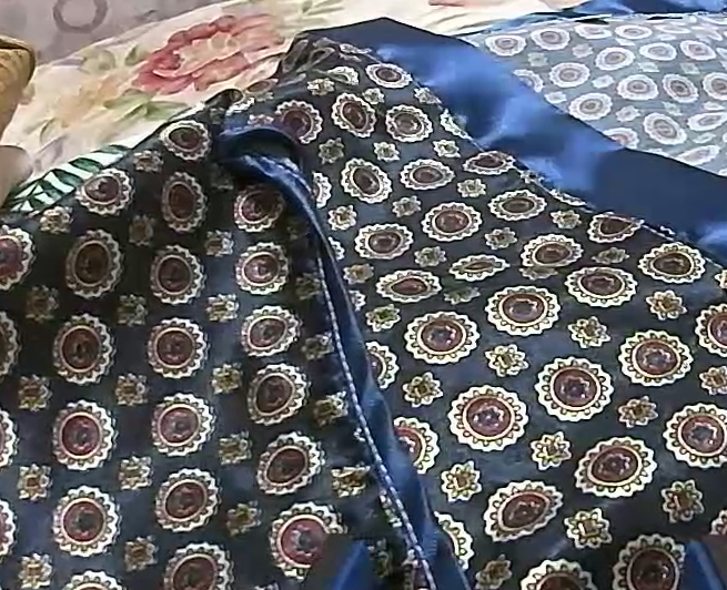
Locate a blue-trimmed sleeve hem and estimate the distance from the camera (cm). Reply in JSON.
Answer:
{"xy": [404, 481], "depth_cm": 12.2}

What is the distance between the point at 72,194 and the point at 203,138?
4.0cm

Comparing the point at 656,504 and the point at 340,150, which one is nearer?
the point at 656,504

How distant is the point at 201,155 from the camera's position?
0.175 meters

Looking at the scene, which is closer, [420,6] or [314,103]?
[314,103]

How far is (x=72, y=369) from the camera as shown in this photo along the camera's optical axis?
142 millimetres

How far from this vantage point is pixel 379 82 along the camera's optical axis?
0.702ft

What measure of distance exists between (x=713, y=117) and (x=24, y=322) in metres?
0.206

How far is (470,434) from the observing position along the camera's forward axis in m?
0.128

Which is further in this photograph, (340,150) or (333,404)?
(340,150)

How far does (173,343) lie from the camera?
15.3 centimetres

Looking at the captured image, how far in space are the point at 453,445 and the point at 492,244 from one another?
0.056 m

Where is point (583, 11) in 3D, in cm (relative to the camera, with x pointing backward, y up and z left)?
(-28.9, 13.5, -9.5)

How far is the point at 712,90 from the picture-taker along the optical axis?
0.213m

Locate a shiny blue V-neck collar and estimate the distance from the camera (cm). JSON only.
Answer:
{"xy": [722, 214], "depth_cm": 15.6}

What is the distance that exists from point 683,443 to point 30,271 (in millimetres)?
141

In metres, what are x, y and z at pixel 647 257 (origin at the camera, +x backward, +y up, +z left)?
(-0.150, 0.010, -0.066)

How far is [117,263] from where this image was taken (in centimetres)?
15.3

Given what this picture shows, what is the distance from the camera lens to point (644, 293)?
5.61 inches
